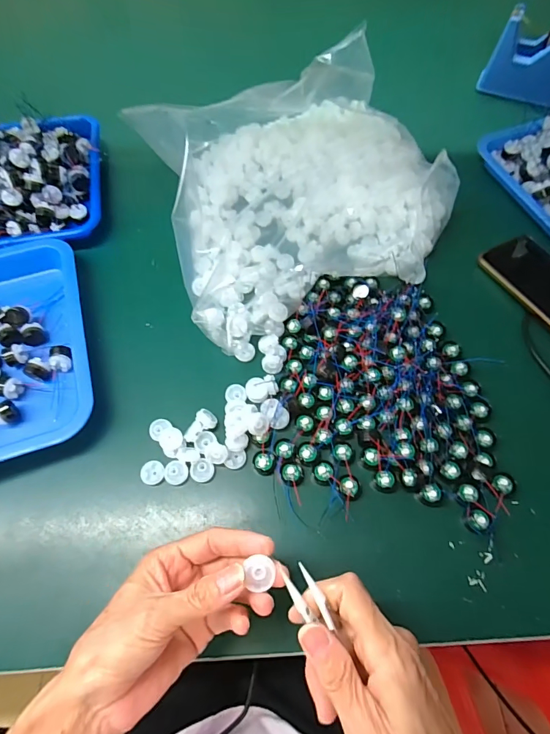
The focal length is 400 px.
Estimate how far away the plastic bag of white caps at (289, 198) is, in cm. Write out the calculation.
Endpoints: (181, 106), (275, 374)
Real size ≈ 33.8 cm
Apparent size = √((275 − 181)² + (374 − 106)²) = 284 px
Distance = focal length × real size / apparent size = 400 × 33.8 / 284 = 47.6 cm
